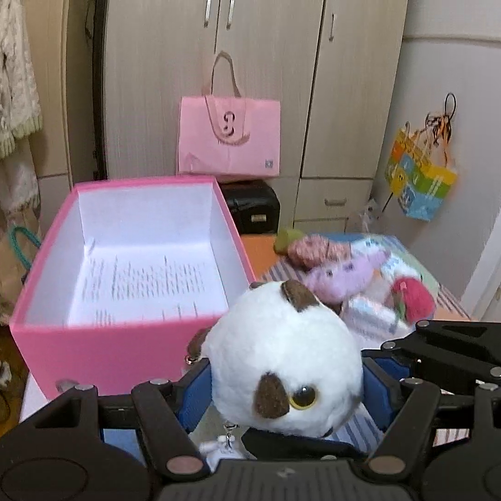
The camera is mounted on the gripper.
If the frame were rotated by one half-turn, where would the tissue pack sit relative to the round white plush toy, right or left?
left
A vertical line sweeps across the photo from right to left. Which does it reach last, the round white plush toy or the tissue pack?
the round white plush toy
If a sensor reports each object's distance from the lens in meters, which reading would be lower, the purple plush at 340,277 or the round white plush toy?
the round white plush toy
Would you need to add to the open pink box at 132,286's x-coordinate to reach the centre's x?
yes
Swinging the camera right or left would put the red fuzzy plush at 413,298 farther from the centre of view. Which is it?
left
